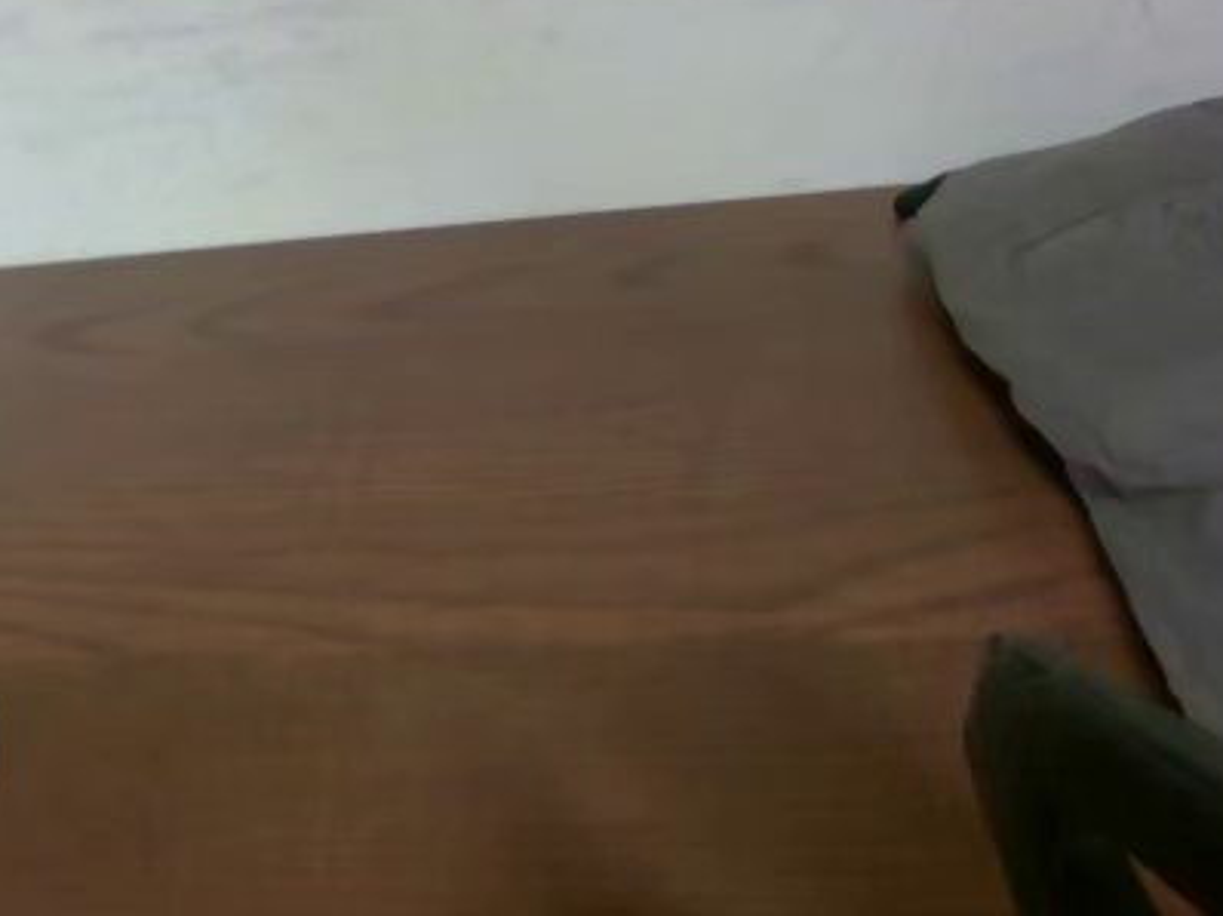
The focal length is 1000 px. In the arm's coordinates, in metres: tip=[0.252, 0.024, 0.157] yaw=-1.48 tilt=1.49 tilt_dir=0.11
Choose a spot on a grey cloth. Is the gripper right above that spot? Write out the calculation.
Grey cloth: pixel (1199, 265)
Spot straight below the gripper: below the image
Gap right in the image ~ 0.254 m
Gap up in the image ~ 0.279 m
Image right, in the arm's axes = (cos(yaw), sin(yaw)) = (cos(-1.48), sin(-1.48)) = (0.091, -0.996)
Image up, in the arm's axes = (-sin(yaw), cos(yaw)) = (0.996, 0.091)
Move = gap right * image right + gap up * image up = 0.254 * (0.091, -0.996) + 0.279 * (0.996, 0.091) = (0.301, -0.228) m
Goal = tip + move = (0.252, 0.024) + (0.301, -0.228) = (0.553, -0.204) m
Length of the move = sqrt(0.301**2 + (-0.228)**2) = 0.378 m
Lined up (within 0.02 m)? 0.378 >= 0.02, so no
